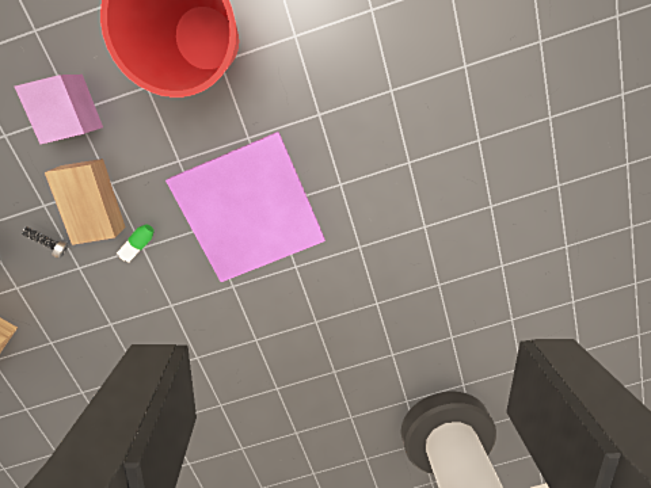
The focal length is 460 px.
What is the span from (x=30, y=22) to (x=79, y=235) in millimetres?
150

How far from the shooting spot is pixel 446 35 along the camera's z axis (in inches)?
13.20

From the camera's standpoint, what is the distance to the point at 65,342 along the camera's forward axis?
1.330ft

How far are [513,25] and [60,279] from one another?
0.406 metres

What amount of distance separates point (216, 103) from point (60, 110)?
10.3 cm

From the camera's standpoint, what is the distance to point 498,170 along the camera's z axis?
1.226 feet

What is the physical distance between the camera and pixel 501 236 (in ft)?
1.295

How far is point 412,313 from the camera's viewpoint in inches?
16.40

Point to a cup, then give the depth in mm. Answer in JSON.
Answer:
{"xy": [171, 42], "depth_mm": 312}

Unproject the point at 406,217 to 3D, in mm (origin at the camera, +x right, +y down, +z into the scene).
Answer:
(67, -22, 383)

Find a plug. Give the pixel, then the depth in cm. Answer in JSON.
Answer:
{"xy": [136, 241], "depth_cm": 36.1}

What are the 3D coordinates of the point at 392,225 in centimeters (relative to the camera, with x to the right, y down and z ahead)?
(5.6, -1.5, 38.5)

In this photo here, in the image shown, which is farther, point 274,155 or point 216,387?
point 216,387

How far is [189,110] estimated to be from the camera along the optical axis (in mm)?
343

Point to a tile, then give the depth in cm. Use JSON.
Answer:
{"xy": [247, 208], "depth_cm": 36.4}

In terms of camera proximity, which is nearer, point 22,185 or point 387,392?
point 22,185

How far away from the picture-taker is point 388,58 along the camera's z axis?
338mm

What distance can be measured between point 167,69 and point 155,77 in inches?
1.19

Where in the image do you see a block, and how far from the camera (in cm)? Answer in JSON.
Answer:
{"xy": [58, 107], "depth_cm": 30.5}

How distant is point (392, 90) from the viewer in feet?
1.137

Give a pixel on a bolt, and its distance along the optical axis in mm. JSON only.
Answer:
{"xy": [48, 241], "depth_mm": 362}
